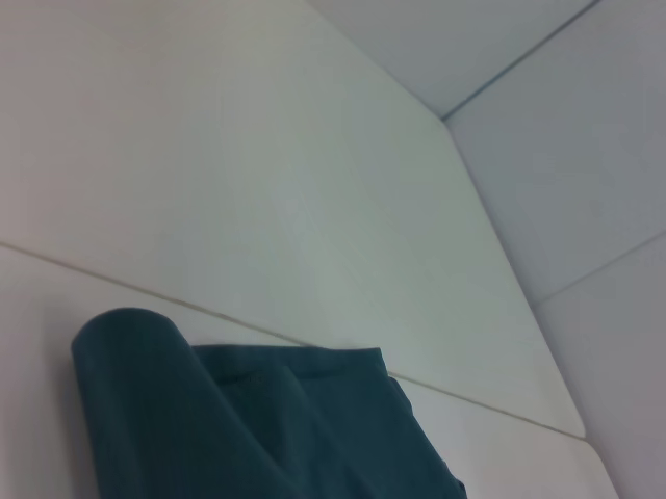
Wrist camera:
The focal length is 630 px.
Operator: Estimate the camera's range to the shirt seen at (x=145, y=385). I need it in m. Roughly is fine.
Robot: 0.26 m
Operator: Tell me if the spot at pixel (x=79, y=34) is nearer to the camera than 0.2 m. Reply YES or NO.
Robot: NO
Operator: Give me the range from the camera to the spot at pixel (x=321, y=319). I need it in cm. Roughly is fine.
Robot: 46 cm
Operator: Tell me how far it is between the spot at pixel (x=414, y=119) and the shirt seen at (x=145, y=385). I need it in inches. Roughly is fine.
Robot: 30 in
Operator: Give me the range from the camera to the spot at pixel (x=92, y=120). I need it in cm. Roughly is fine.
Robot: 39 cm
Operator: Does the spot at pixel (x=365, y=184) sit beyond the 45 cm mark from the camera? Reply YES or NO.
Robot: YES
